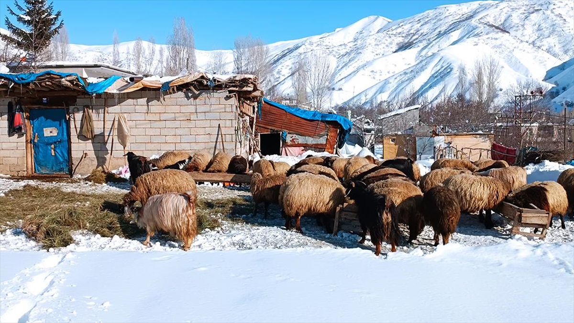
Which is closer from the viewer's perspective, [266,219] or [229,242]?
[229,242]

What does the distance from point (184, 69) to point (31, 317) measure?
46.8 ft

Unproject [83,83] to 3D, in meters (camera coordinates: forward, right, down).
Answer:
(13.32, -5.67, -2.19)

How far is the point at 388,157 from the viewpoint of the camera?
94.1ft

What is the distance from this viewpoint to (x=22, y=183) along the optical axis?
12.6 m

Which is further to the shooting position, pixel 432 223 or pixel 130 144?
pixel 130 144

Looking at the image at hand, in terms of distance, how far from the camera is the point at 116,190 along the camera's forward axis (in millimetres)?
11703

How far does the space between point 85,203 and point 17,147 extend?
654cm

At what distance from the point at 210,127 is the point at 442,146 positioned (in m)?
17.0

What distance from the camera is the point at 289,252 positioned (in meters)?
6.54

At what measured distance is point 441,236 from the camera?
754 centimetres

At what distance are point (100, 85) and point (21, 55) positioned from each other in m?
19.2

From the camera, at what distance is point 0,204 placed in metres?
9.08

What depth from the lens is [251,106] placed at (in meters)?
16.9

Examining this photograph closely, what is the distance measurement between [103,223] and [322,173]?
4.45 m

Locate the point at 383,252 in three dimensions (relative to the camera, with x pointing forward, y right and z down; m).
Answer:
(6.77, 1.37, 1.30)

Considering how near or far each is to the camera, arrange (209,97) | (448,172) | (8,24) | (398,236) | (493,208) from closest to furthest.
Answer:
1. (398,236)
2. (493,208)
3. (448,172)
4. (209,97)
5. (8,24)

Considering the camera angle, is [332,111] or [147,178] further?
[332,111]

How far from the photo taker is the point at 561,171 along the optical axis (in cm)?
1318

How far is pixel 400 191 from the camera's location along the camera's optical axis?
7.64m

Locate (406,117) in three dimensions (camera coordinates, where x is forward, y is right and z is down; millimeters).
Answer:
(36438, 9154, -3325)

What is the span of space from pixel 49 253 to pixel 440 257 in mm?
5230

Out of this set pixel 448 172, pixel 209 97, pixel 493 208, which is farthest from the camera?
pixel 209 97
